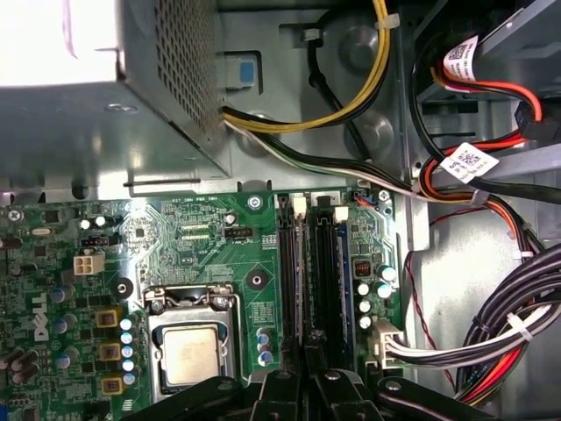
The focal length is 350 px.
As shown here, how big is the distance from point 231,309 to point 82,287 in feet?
0.276

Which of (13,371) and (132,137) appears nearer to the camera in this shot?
(132,137)

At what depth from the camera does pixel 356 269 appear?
18.9 centimetres

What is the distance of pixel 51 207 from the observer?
0.628 ft

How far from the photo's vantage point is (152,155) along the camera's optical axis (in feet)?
0.390

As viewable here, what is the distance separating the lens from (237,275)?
194 millimetres

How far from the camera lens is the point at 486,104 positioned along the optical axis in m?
0.203

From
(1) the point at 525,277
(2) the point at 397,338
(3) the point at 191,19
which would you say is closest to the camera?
(3) the point at 191,19

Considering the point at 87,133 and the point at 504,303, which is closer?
the point at 87,133

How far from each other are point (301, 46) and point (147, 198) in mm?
126

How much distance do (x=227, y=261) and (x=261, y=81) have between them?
0.108 meters

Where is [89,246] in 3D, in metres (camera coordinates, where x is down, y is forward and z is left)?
(0.017, 0.190, 0.104)

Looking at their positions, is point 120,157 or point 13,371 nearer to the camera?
point 120,157

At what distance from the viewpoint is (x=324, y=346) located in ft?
0.592

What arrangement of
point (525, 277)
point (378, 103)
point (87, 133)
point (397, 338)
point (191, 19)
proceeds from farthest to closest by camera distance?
point (378, 103), point (397, 338), point (525, 277), point (191, 19), point (87, 133)

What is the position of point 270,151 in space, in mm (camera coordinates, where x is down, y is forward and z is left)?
(-34, 186, 5)

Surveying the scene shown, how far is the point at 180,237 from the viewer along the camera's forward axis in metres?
0.194

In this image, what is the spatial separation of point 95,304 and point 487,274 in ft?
0.766

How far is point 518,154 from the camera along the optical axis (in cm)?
11.4

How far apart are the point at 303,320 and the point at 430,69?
13.8 centimetres

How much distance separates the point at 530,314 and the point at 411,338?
7.4cm

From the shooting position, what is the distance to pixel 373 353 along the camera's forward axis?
18.3cm

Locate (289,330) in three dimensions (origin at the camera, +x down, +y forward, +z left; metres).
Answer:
(0.061, 0.183, -0.005)
